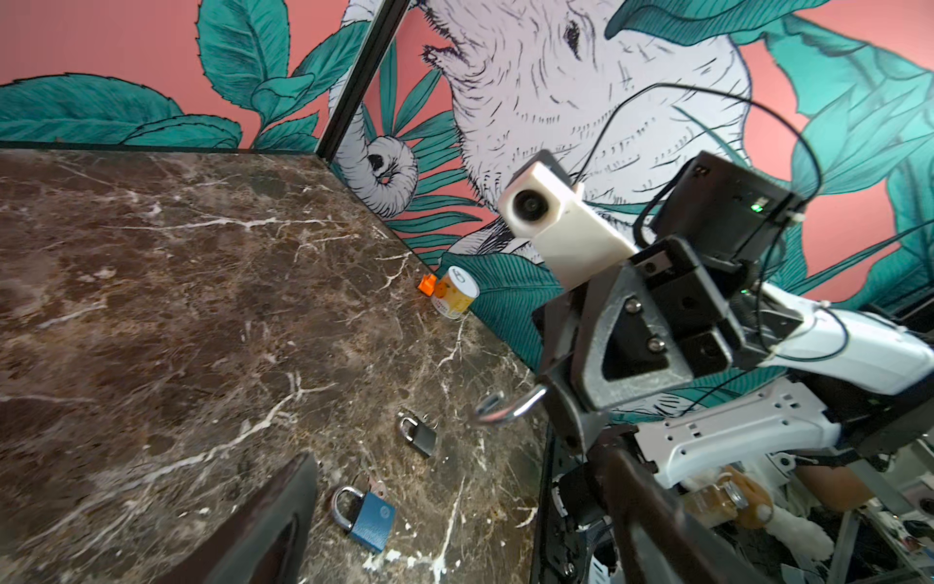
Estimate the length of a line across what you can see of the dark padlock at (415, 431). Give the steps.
Real span ≈ 5.5 cm
Edges: (400, 419), (435, 449)
Span in the image = √((435 - 400)² + (449 - 419)²) = 46 px
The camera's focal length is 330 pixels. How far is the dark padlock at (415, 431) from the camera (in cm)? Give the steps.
Distance from the camera = focal length × real span / span in the image = 330 × 5.5 / 46 = 39.5 cm
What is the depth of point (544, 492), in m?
0.482
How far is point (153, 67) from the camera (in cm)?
42.7
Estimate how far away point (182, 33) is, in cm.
42.9
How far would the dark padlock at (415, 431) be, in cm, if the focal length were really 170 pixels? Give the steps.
Distance from the camera = focal length × real span / span in the image = 170 × 5.5 / 46 = 20.3 cm
